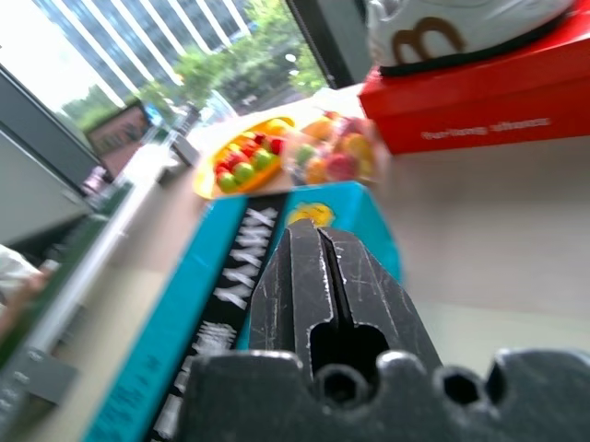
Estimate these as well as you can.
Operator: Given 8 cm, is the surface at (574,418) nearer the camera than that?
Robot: yes
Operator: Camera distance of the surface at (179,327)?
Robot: Roughly 20.9 cm.
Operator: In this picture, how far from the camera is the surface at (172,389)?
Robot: Its depth is about 18.4 cm.
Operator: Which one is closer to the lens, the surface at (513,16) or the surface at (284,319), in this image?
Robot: The surface at (284,319) is the nearer one.
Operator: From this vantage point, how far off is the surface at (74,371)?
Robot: The surface at (74,371) sits about 42.9 cm away.
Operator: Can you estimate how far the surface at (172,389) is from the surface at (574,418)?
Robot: Straight line: 18.3 cm.
